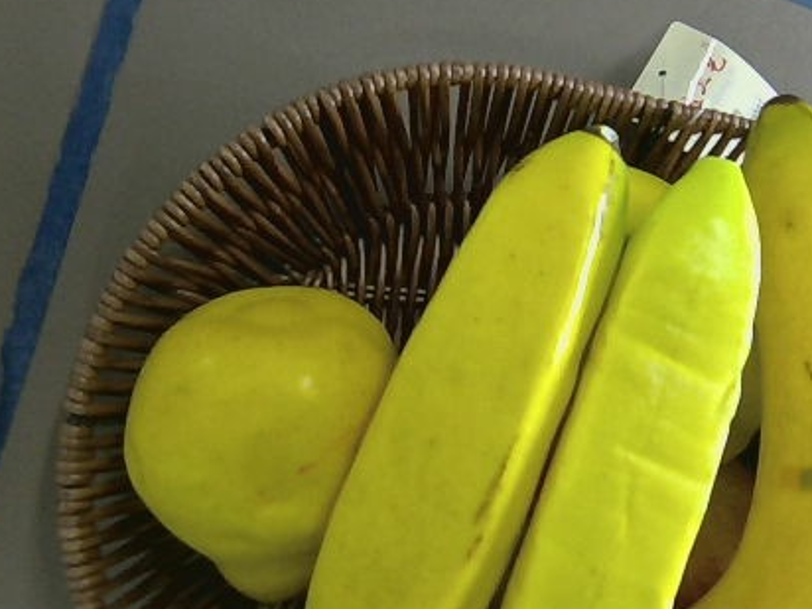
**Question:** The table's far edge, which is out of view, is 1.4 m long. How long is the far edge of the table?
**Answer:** 1.4 m

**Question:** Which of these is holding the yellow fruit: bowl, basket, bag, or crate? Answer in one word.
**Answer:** Basket

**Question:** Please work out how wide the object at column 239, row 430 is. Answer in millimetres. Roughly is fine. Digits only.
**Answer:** 55

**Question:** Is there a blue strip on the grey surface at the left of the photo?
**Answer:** Yes, there is.

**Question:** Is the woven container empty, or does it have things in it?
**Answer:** It has several yellow fruit-like items in it.

